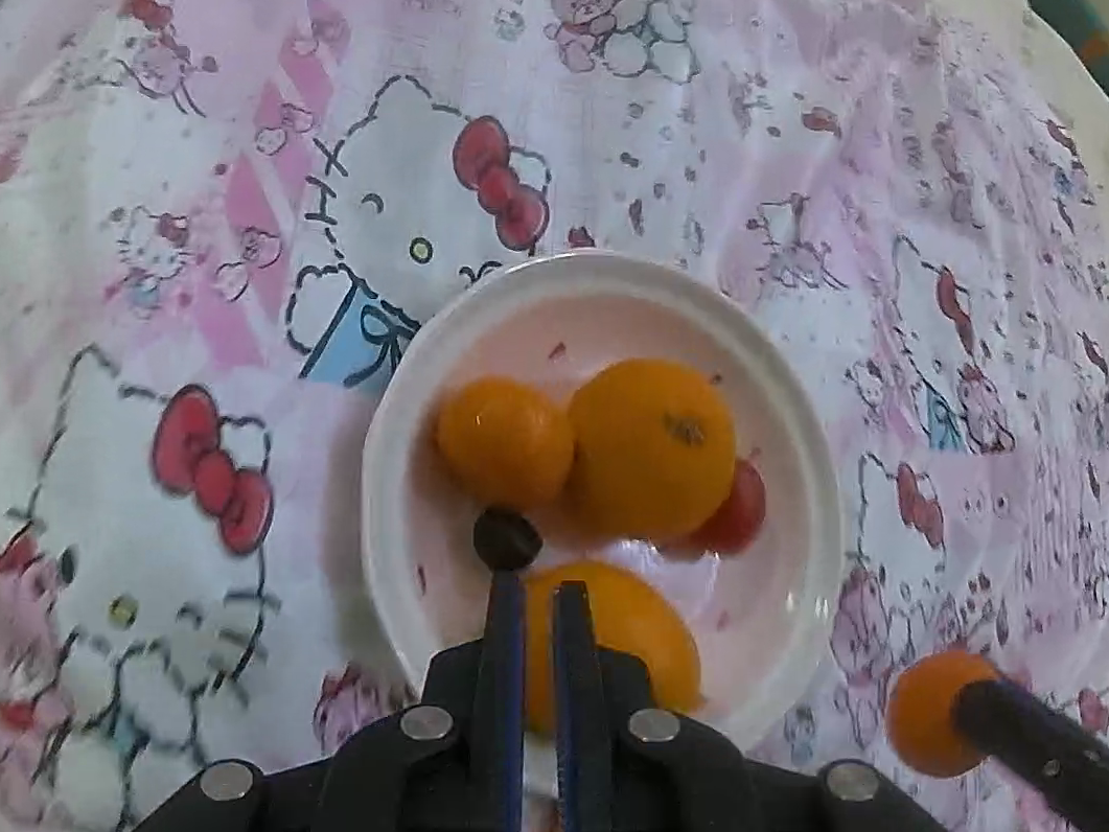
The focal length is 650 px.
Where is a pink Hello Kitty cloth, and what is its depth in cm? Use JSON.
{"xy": [266, 59], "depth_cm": 19.9}
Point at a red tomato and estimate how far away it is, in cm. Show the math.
Pixel: (730, 530)
Endpoints: (715, 551), (760, 476)
Span in the image = √((760 − 715)² + (551 − 476)²) = 87 px
Actual span ≈ 3.4 cm
Distance from the camera = focal length × actual span ÷ span in the image = 650 × 3.4 ÷ 87 = 25.4 cm
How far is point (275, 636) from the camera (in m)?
0.165
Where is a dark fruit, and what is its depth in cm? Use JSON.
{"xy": [504, 539], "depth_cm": 20.5}
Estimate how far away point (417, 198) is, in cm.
22.4
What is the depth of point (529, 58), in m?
0.263
